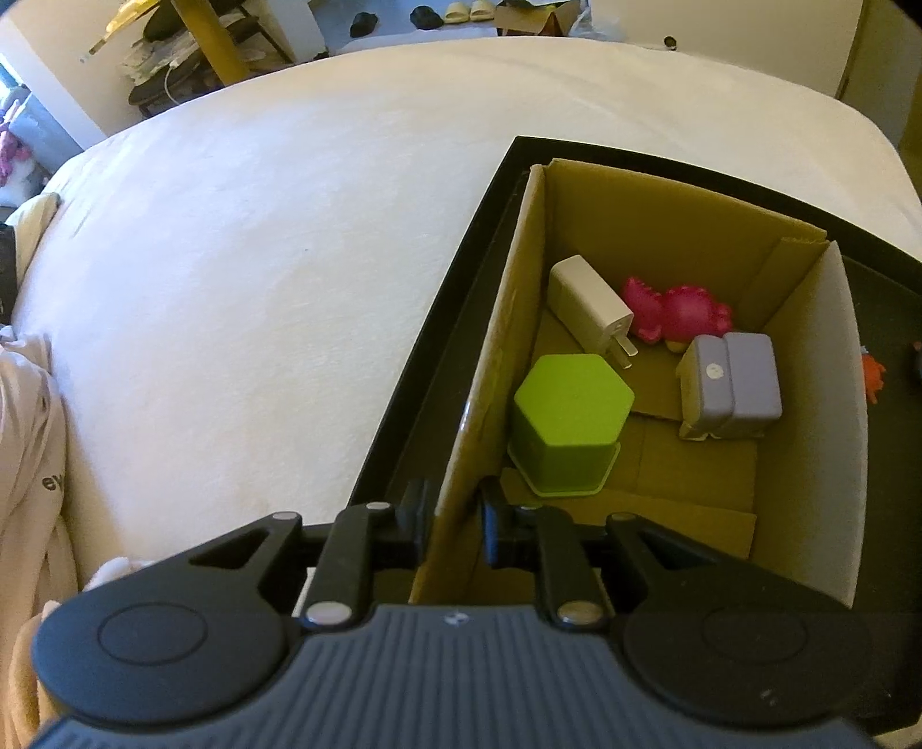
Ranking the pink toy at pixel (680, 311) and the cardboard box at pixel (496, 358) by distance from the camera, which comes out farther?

The pink toy.

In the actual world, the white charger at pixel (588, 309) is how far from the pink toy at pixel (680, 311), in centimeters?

4.8 centimeters.

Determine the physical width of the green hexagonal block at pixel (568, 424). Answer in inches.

1.7 inches.

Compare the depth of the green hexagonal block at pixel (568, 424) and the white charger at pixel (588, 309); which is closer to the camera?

The green hexagonal block.

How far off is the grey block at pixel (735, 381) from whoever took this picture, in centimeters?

16.5 centimeters.

